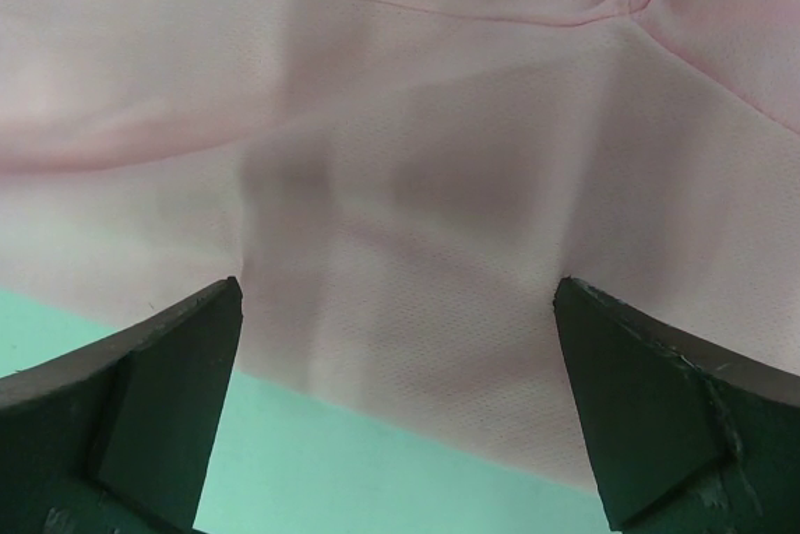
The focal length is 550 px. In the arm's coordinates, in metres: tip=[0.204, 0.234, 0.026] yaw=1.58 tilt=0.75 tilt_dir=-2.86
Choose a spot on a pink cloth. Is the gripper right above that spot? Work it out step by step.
Pink cloth: pixel (401, 111)
Spot straight below the gripper: (409, 270)
Error right in the picture: about -0.002 m
Error up in the picture: about 0.047 m
Picture right, in the arm's axes = (cos(yaw), sin(yaw)) = (cos(1.58), sin(1.58)) = (-0.009, 1.000)
Picture up, in the arm's axes = (-sin(yaw), cos(yaw)) = (-1.000, -0.009)
Move = error right * picture right + error up * picture up = -0.002 * (-0.009, 1.000) + 0.047 * (-1.000, -0.009) = (-0.047, -0.002) m
New position = tip + move = (0.204, 0.234) + (-0.047, -0.002) = (0.157, 0.232) m
Length of the move = sqrt((-0.047)^2 + (-0.002)^2) = 0.047 m
Lined up (within 0.02 m)? 0.047 >= 0.02, so no
